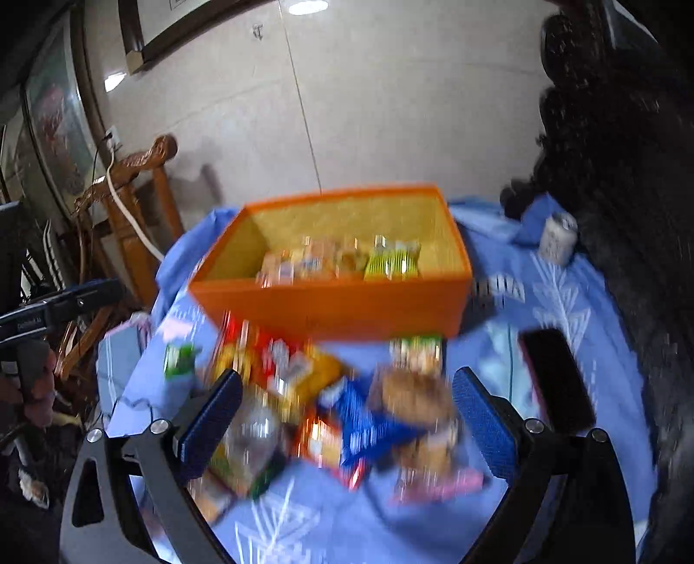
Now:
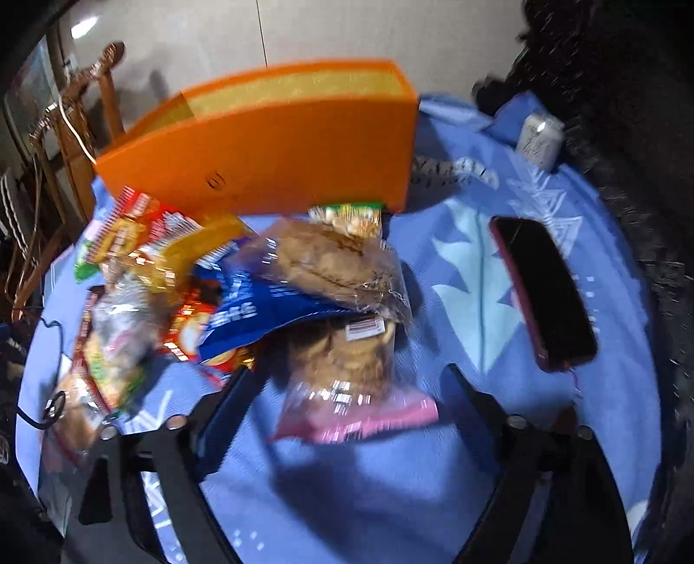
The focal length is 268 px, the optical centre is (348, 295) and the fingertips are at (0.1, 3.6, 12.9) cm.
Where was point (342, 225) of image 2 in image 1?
[414, 357]
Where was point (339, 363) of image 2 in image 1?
[426, 459]
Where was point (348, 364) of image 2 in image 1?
[431, 460]
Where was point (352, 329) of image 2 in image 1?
[431, 438]
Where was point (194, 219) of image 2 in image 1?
[298, 350]
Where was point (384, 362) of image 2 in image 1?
[451, 456]
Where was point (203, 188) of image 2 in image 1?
[299, 324]
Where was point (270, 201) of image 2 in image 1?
[354, 335]
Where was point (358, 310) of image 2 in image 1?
[436, 429]
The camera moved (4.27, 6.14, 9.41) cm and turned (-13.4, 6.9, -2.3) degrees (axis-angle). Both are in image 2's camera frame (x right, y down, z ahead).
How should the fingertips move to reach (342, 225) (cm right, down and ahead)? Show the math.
Match in image 1: (414, 357)
Lens distortion: too large to triangulate
Depth ≈ 22.0 cm
Right of the camera ≈ -0.5 cm
Down from the camera ≈ -5.9 cm
From the fingertips = (right, down, depth) − fingertips = (-0.5, -5.9, 22.0) − (0.1, 3.6, 12.9) = (-0.6, -9.5, 9.1) cm
Is that point where the fingertips would close? no
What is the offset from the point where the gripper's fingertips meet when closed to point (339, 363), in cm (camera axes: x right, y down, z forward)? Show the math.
Match in image 1: (426, 459)
Lens distortion: too large to triangulate
Depth ≈ 14.2 cm
Right of the camera = (x − centre x) × depth ÷ focal length = (339 − 348) × 14.2 ÷ 268 = -0.5 cm
Down from the camera = (y − centre y) × depth ÷ focal length = (363 − 295) × 14.2 ÷ 268 = 3.6 cm
From the fingertips = (right, down, depth) − fingertips = (-0.5, 3.6, 14.2) − (0.1, 3.6, 12.9) = (-0.6, 0.0, 1.3) cm
Is that point where the fingertips would close? maybe
